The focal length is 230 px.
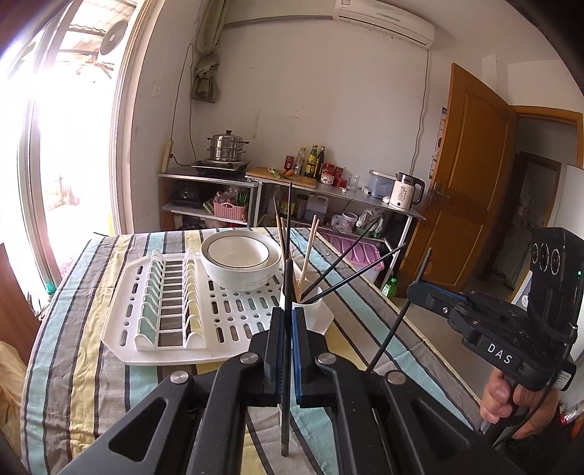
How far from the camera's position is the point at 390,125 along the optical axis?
142.5 cm

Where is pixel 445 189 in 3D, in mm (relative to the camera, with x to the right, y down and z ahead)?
(1102, -465, 1255)

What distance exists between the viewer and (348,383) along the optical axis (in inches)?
2.55

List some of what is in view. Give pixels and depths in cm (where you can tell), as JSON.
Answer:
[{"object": "white drying rack", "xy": [234, 332], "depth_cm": 33.6}, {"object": "table", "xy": [91, 350]}, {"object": "dark chopstick", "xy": [285, 402]}]

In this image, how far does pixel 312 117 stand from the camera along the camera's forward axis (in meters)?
1.489

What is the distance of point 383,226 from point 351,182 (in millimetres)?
426

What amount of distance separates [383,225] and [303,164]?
2.620 ft

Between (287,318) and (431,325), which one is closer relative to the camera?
(287,318)

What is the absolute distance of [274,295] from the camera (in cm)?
43.4

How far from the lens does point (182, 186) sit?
4.866 feet

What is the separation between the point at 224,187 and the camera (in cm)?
147.6

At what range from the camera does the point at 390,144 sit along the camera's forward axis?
149.8cm

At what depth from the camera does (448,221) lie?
1368 mm

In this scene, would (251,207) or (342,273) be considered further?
(251,207)

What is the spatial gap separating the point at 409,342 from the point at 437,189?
134.8 centimetres

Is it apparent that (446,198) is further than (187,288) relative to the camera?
Yes

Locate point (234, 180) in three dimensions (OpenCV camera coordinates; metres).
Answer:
(-0.340, -0.462, 1.301)

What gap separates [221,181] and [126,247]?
93.6 cm
